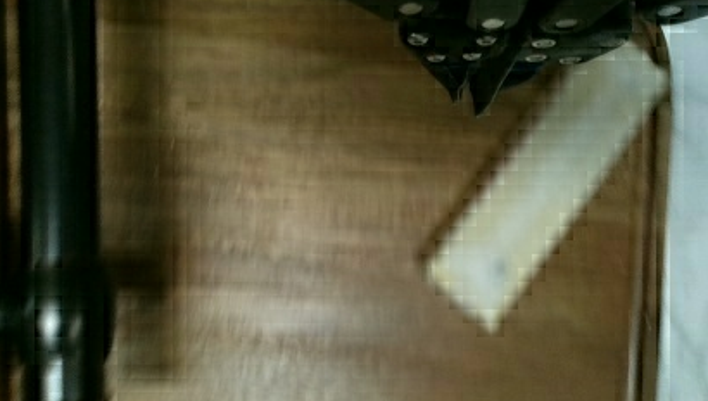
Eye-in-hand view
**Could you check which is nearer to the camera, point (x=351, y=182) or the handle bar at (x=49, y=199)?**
The handle bar at (x=49, y=199).

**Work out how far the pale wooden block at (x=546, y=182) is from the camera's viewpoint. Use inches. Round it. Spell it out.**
Eight inches.

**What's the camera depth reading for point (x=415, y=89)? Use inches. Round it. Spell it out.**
Nine inches.

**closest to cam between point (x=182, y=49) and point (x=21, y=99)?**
Point (x=21, y=99).

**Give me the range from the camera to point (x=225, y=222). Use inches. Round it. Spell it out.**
Nine inches.

